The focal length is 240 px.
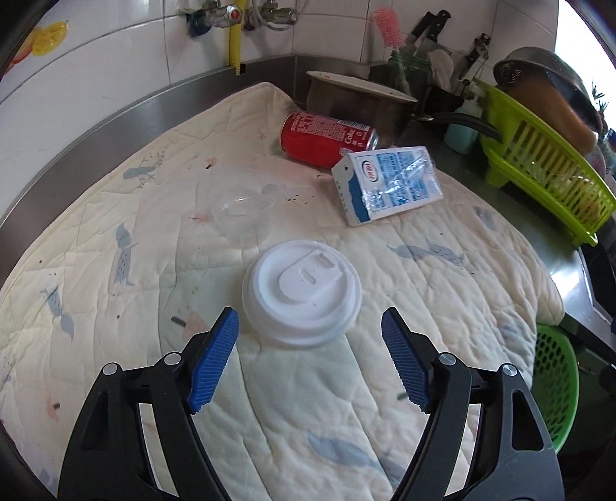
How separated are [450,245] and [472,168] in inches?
10.77

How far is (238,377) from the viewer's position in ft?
0.461

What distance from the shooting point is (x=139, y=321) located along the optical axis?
0.501 ft

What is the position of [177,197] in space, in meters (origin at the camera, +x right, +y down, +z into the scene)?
(-0.155, -0.060, 0.242)

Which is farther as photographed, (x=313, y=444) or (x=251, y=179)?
(x=251, y=179)

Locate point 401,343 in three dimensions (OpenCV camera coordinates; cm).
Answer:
(3.8, 3.9, 8.8)

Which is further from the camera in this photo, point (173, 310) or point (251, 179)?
point (251, 179)

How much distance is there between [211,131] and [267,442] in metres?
0.365

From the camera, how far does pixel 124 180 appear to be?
0.205m

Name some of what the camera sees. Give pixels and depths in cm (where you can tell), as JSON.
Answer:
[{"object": "white plastic cup lid", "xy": [303, 293], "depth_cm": 16.5}, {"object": "red cola can", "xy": [327, 135], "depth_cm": 24.0}, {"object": "green trash basket", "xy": [556, 389]}, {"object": "clear plastic cup", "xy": [243, 212]}, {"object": "quilted cloth", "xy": [114, 216], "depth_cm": 20.4}]

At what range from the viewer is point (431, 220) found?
0.249 metres

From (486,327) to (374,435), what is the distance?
0.466 ft

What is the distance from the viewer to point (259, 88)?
0.344 meters

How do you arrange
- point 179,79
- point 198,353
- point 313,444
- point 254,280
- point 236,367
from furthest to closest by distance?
point 179,79, point 254,280, point 236,367, point 313,444, point 198,353

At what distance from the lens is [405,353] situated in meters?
0.083

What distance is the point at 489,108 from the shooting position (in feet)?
0.953

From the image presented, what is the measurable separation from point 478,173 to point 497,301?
30.4 centimetres

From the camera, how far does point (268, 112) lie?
37.1cm
